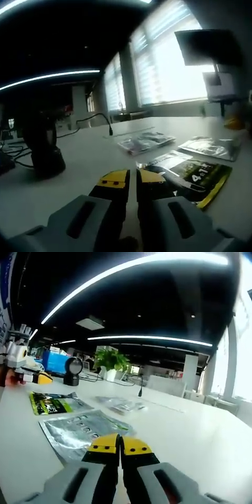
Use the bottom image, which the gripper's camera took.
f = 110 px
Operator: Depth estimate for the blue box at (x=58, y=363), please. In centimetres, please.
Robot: 72.1
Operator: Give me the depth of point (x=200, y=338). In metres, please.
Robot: 3.131
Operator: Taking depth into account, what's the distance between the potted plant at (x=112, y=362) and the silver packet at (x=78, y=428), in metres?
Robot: 0.871
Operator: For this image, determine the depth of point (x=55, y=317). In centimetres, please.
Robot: 366.1
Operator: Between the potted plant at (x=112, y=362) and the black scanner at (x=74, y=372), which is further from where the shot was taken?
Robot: potted plant
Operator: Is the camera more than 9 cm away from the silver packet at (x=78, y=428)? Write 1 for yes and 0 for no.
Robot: 1
